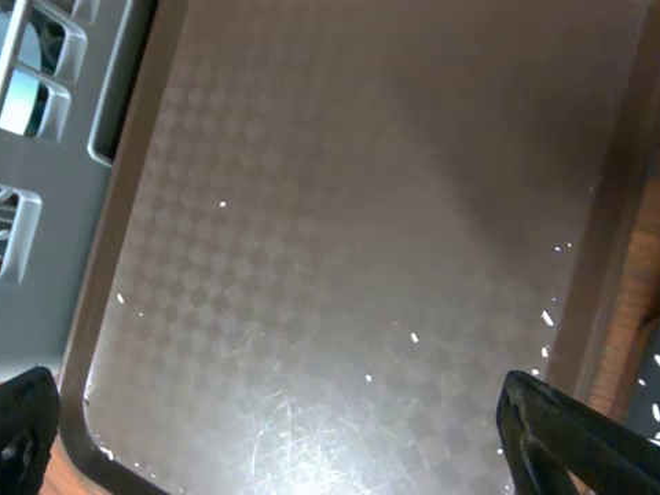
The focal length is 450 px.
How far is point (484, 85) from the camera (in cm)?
23.2
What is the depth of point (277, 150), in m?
0.28
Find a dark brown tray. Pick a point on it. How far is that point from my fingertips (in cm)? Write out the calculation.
Where the fingertips would meet: at (271, 409), depth ~ 9.5 cm
Dark brown tray: at (376, 187), depth ~ 25.1 cm
Forward = object depth - fingertip depth = 25.1 - 9.5 = 15.6 cm
Right of the fingertips ~ 5.8 cm
Down from the fingertips ~ -6.7 cm
Straight-line distance = sqrt(forward**2 + right**2 + down**2) = sqrt(15.6**2 + 5.8**2 + (-6.7)**2) = 17.9 cm
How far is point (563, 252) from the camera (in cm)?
21.0
